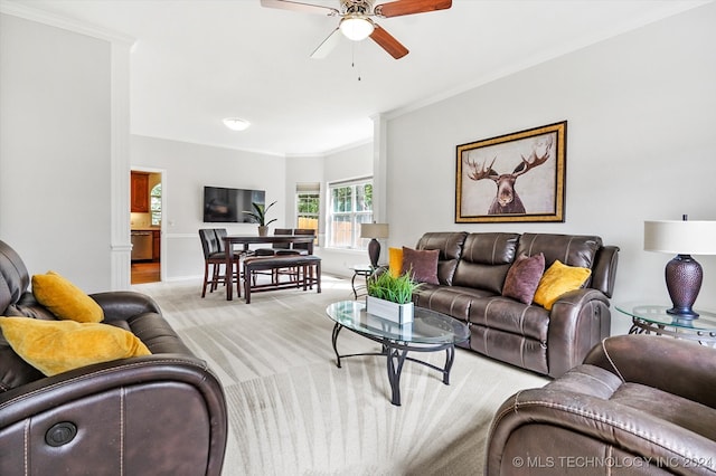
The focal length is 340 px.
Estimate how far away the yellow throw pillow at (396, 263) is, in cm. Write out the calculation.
Opposite edges: (395, 247), (396, 276)
Physical size: about 35.2 cm
Size in pixels = sqrt((396 - 395)^2 + (276 - 247)^2) = 29 px
Depth = focal length * physical size / size in pixels = 340 * 35.2 / 29 = 412.7 cm
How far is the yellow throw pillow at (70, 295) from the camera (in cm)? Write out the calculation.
Opposite edges: (36, 274), (100, 322)
Physical size: about 43.1 cm
Size in pixels = sqrt((100 - 36)^2 + (322 - 274)^2) = 80 px
Depth = focal length * physical size / size in pixels = 340 * 43.1 / 80 = 183.2 cm
